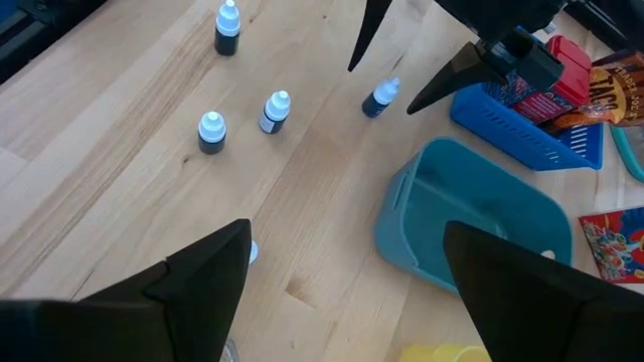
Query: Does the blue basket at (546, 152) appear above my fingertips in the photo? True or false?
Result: True.
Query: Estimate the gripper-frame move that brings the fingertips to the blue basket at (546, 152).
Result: Move the gripper 21.1cm to the right, 3.2cm down and 21.2cm forward.
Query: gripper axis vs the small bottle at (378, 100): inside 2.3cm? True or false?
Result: False.
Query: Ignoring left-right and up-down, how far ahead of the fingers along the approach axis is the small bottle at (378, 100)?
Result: 19.6cm ahead.
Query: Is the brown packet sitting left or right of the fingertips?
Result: For the brown packet, it's right.
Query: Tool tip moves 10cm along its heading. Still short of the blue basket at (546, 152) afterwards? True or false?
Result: True.
